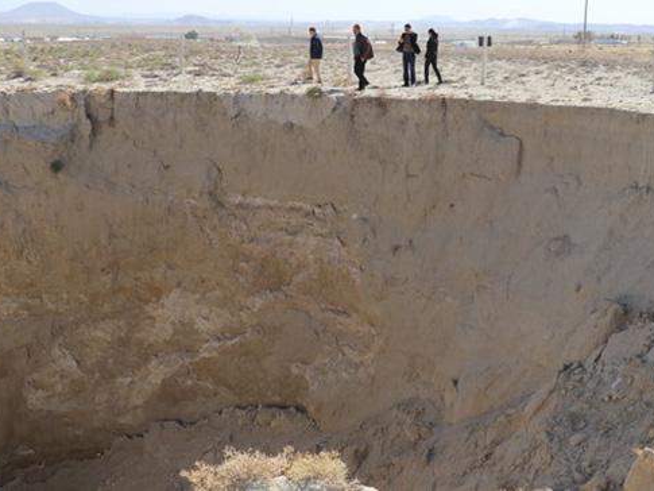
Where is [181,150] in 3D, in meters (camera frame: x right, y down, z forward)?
(-1.96, -1.28, 13.64)

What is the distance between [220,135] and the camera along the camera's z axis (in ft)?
44.5

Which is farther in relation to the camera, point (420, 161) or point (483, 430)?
point (420, 161)

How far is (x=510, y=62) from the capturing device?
19754 millimetres

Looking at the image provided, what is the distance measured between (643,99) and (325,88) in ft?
14.2

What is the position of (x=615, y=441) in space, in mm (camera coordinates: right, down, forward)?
(2324, 1580, 8050)

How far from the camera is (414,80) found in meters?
15.0

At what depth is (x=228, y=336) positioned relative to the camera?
556 inches

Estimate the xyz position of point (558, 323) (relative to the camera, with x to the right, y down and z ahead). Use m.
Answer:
(2.39, 0.80, 10.31)

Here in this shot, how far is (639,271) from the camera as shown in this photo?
990 cm

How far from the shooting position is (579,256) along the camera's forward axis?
10651 mm

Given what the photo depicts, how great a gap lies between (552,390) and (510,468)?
0.91m

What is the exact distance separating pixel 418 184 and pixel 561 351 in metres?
3.41

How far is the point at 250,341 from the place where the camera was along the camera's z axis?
14.0m

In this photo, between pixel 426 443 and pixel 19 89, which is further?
pixel 19 89

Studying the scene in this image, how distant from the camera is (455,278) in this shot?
12.0 meters

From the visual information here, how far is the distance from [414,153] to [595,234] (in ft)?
9.08

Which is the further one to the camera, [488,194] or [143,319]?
[143,319]

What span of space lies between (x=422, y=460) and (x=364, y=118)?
4.42 m

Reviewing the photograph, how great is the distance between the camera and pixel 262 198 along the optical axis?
13458 millimetres

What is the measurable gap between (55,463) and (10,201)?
4.02 meters
